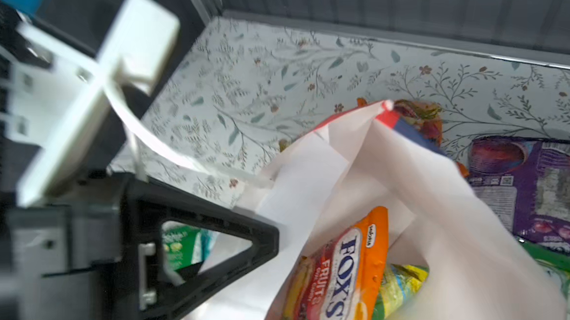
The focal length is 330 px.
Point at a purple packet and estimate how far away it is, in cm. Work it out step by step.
Location: (529, 176)
Edge pixels: (528, 240), (541, 139)
Apparent size = sqrt((541 - 528)^2 + (240 - 139)^2) = 102 px
Real size ≈ 11.9 cm
Distance = focal length * real size / apparent size = 330 * 11.9 / 102 = 38.5 cm
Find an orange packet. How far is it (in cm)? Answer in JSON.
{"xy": [336, 278], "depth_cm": 28.4}
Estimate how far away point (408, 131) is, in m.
0.163
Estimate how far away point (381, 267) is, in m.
0.268
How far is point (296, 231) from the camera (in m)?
0.182
